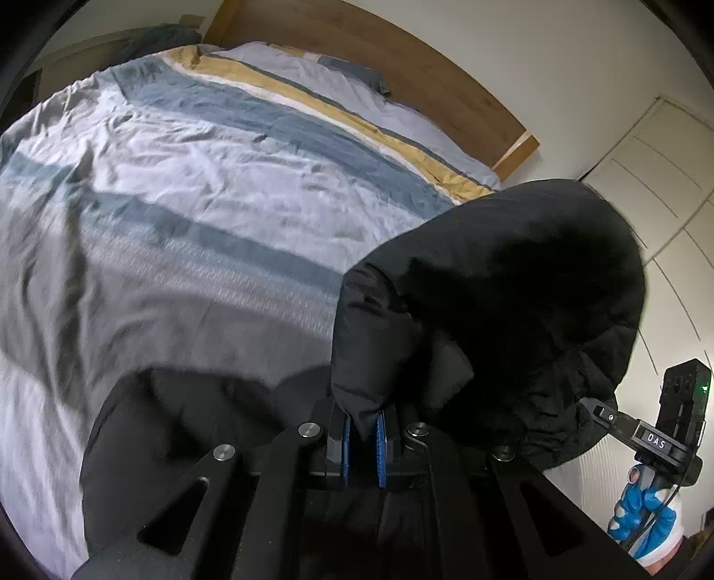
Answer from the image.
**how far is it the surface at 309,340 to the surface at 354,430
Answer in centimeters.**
21.5 cm.

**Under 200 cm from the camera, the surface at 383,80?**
Yep.

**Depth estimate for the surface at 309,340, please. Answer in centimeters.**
29.6 cm.

